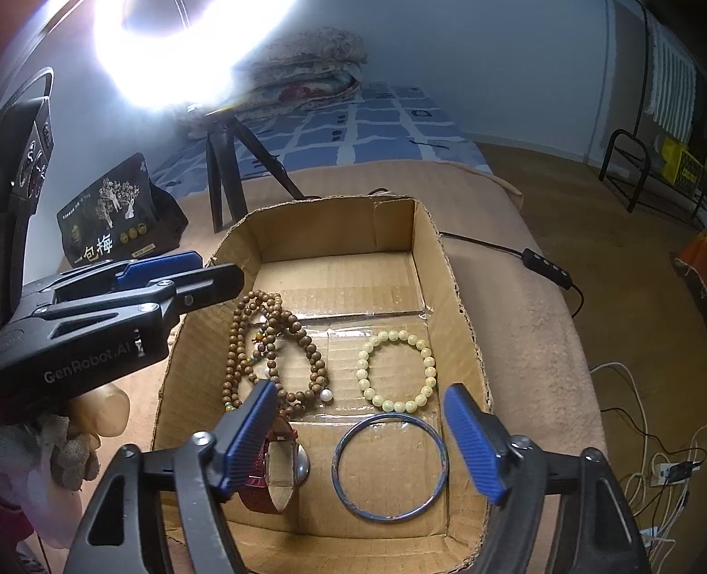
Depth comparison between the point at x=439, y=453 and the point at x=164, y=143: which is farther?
the point at x=164, y=143
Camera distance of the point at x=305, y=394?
approx. 17.5 cm
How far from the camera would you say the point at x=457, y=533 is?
approx. 9.4 cm
